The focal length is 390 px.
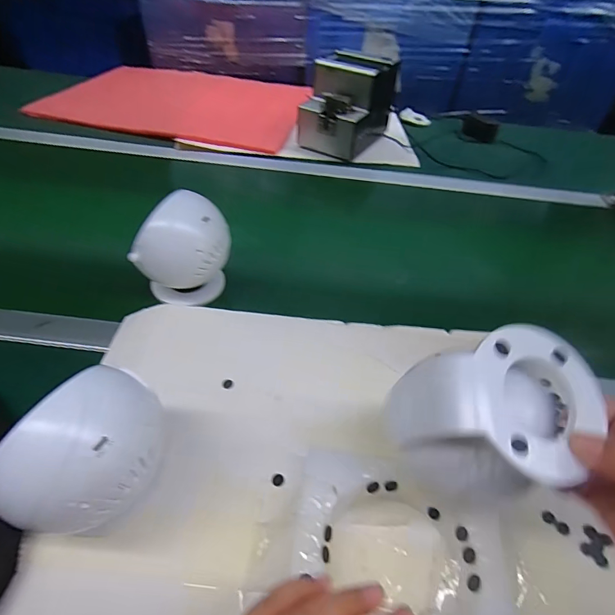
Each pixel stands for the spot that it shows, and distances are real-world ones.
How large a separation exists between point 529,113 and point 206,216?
105.8 cm

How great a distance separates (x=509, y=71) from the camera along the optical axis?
1.014 m

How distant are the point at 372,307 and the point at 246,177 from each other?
22.19 inches

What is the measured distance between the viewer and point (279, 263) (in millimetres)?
1278

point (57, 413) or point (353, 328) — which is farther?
point (353, 328)

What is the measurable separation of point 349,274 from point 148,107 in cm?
72.3

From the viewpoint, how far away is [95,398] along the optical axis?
0.796ft

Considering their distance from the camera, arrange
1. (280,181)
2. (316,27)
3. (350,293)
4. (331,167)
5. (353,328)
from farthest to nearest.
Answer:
(350,293)
(280,181)
(316,27)
(331,167)
(353,328)

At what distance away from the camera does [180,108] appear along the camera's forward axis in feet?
3.270

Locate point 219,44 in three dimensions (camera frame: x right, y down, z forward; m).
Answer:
(-0.225, -0.674, 1.007)

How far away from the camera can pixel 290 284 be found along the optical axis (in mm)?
1297

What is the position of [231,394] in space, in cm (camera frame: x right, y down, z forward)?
(-7.5, 8.6, 38.8)

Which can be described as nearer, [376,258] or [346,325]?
[346,325]

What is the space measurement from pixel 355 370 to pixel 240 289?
3.049ft

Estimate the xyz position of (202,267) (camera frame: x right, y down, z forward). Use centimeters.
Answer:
(-11.3, -4.3, 42.3)

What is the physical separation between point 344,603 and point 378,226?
111.3 cm

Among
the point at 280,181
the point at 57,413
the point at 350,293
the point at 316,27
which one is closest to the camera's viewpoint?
the point at 57,413

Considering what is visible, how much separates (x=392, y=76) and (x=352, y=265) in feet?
1.889

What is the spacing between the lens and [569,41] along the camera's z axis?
96.0 cm

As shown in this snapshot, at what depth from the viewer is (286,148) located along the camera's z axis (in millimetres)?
790

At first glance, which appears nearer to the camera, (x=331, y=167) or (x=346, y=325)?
(x=346, y=325)

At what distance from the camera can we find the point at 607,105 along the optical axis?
41.04 inches

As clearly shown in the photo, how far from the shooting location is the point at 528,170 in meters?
0.774
